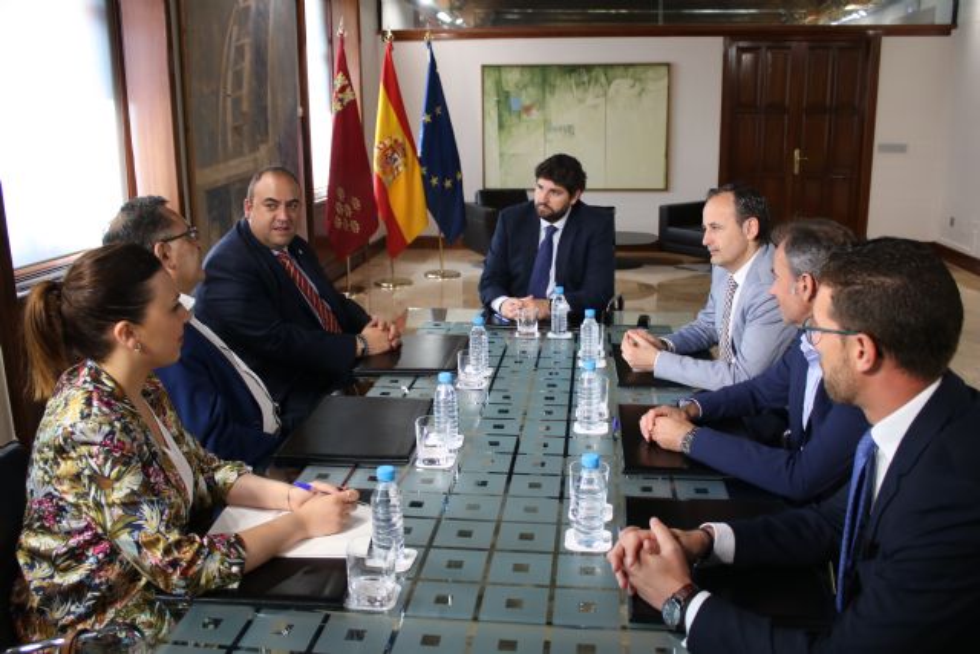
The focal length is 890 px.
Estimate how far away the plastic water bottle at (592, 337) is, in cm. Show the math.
Edge pixels: (591, 308), (596, 366)
True size ≈ 19.4 cm
Size in pixels = √((596 - 591)² + (366 - 308)²) = 58 px
Depth = focal length × true size / size in pixels = 890 × 19.4 / 58 = 297.7 cm
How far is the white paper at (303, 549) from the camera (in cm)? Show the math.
Edge pixels: (210, 532), (371, 527)
True size ≈ 31.2 cm
Size in pixels = √((371 - 210)² + (532 - 527)²) = 161 px
Depth = focal length × true size / size in pixels = 890 × 31.2 / 161 = 172.5 cm
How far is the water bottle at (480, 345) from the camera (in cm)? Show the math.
Edge pixels: (480, 312), (488, 378)
True size ≈ 20.7 cm
Size in pixels = √((488 - 480)² + (378 - 312)²) = 66 px
Depth = focal length × true size / size in pixels = 890 × 20.7 / 66 = 279.1 cm
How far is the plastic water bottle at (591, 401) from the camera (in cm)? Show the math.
Edge pixels: (590, 358), (590, 435)
True size ≈ 19.7 cm
Size in pixels = 435 - 358 = 77 px
Depth = focal length × true size / size in pixels = 890 × 19.7 / 77 = 227.7 cm
